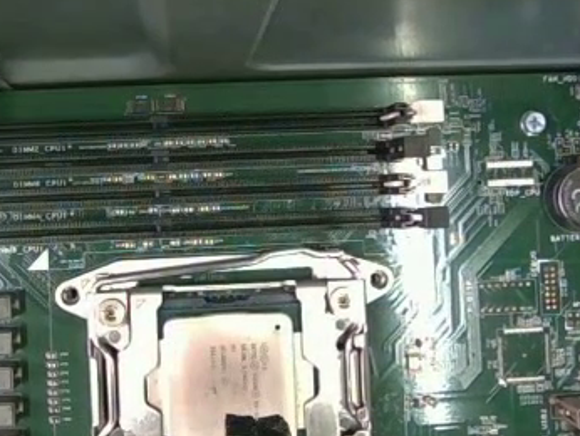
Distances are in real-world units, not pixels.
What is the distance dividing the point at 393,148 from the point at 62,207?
0.333 ft

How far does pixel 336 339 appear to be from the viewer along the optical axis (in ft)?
0.664

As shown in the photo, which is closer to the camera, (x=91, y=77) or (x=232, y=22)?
(x=232, y=22)

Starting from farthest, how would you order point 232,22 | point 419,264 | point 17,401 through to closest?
point 419,264 → point 17,401 → point 232,22

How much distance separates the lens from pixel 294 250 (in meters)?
0.203

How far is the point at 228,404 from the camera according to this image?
7.76 inches

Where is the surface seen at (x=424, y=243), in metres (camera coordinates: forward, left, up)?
(0.213, -0.041, -0.008)

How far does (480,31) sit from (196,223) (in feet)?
0.311

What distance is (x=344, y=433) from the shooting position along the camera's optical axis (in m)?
0.205

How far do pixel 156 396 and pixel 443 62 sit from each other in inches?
5.18

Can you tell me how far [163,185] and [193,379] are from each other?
58 millimetres

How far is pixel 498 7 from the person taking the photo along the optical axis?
14.8 centimetres

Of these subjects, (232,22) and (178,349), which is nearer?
(232,22)

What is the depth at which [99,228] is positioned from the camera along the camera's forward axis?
7.71 inches

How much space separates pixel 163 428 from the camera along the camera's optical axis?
0.642 feet

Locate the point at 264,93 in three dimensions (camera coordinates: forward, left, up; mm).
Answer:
(203, 8, 39)

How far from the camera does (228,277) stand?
0.201 metres

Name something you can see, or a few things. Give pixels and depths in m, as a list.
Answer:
- cover (334,356): 0.202 m
- cpu (233,384): 0.197 m
